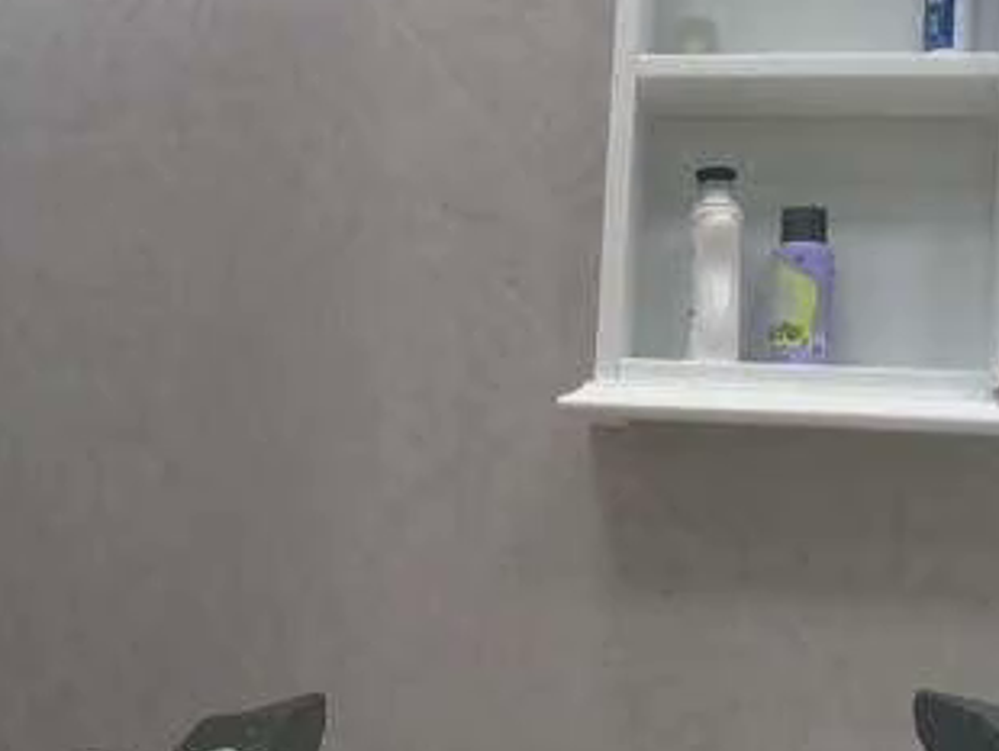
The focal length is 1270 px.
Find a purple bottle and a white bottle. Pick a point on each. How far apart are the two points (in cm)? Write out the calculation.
Purple bottle: pixel (804, 265), depth ≈ 90.1 cm
White bottle: pixel (720, 217), depth ≈ 90.8 cm
Gap in the image plane ≈ 6.9 cm
Depth gap = 90.8 - 90.1 = 0.7 cm
Straight-line distance = √(gap in the image plane² + depth gap²) = √(6.9² + 0.7²) = 6.9 cm
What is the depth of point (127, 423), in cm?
107.1
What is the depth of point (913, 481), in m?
0.937
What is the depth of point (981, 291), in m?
0.935
